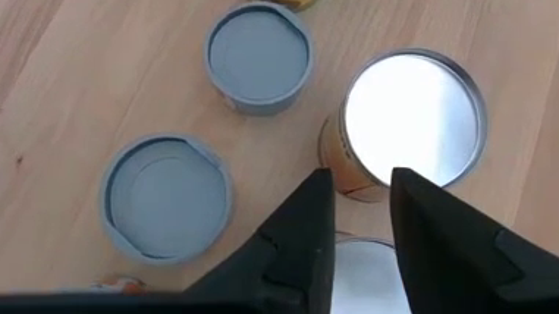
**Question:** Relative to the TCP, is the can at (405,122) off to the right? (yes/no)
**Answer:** Yes

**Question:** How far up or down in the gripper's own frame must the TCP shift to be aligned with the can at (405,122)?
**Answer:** 0.024 m down

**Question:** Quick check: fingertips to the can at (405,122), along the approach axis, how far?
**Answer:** Approximately 0.105 m

